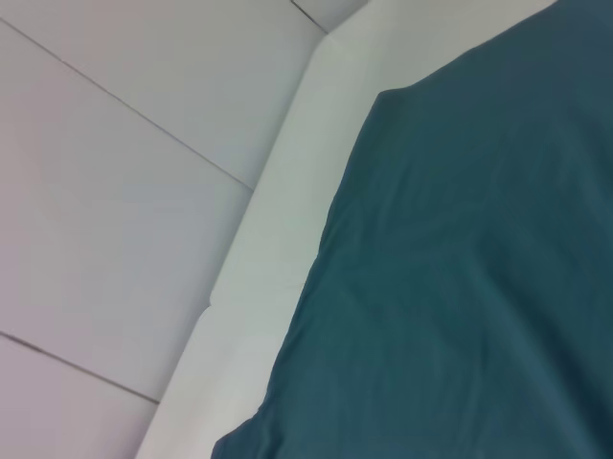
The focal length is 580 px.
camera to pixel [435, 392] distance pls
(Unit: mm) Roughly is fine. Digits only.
431

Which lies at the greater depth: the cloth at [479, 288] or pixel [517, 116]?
pixel [517, 116]

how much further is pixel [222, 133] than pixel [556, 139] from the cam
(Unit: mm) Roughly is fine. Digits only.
512

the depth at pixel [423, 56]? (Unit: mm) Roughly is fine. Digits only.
749

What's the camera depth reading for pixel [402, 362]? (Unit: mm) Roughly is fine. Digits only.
475

